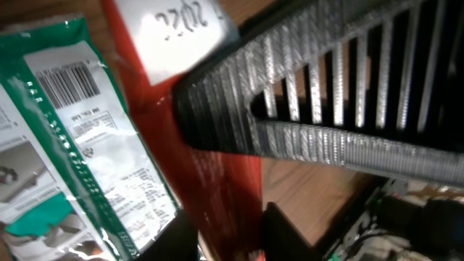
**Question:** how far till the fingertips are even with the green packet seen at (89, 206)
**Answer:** 8.4 cm

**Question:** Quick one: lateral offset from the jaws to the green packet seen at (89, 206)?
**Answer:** Left by 12.7 cm

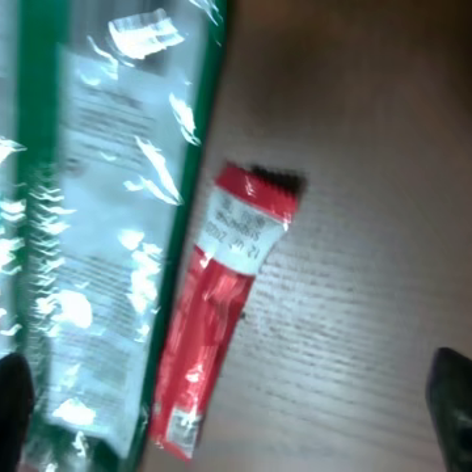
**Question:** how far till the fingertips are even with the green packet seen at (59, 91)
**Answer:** 9.1 cm

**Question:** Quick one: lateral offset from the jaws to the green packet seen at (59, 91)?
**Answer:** Left by 6.1 cm

